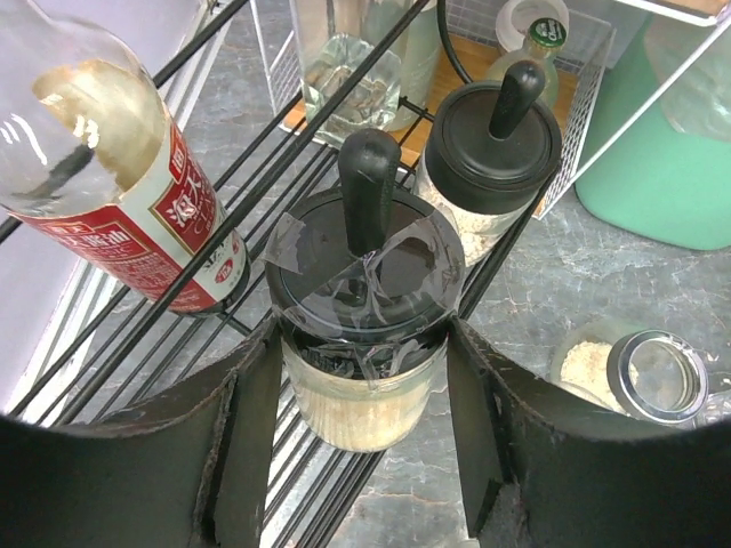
* **pixel column 205, row 279 vs pixel column 297, row 314 closest:** pixel column 297, row 314
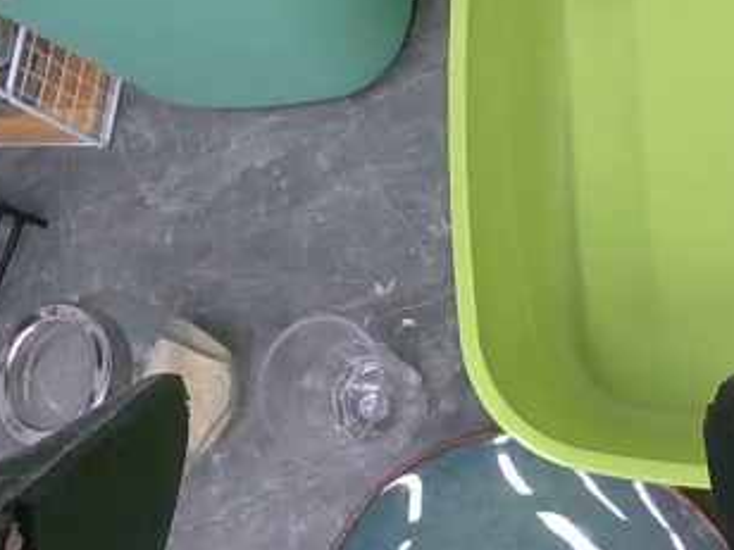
* **pixel column 434, row 375 vs pixel column 20, row 303 closest:** pixel column 434, row 375
